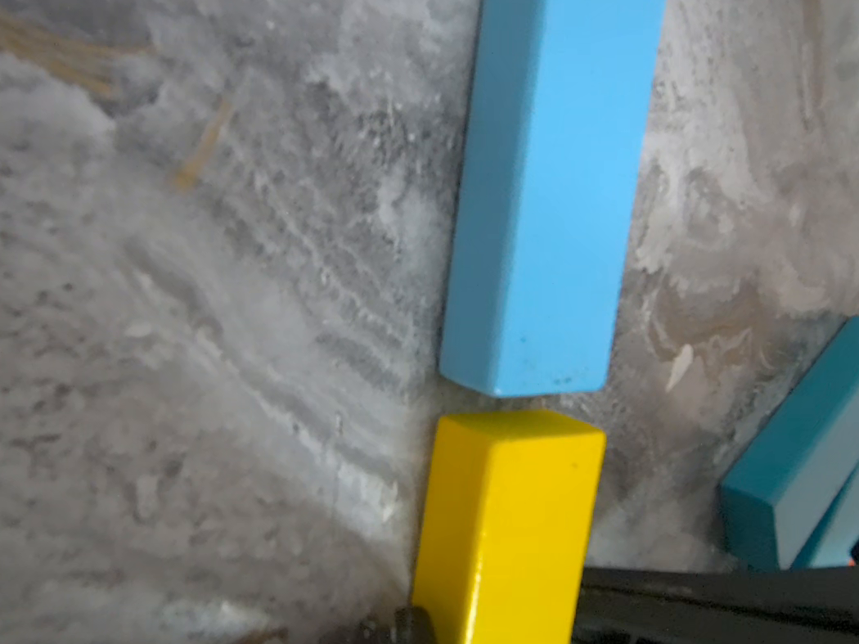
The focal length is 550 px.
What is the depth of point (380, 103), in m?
0.08
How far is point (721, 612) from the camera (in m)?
0.10
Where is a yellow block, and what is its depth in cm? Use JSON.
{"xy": [514, 469], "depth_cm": 8.6}
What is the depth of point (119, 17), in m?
0.06
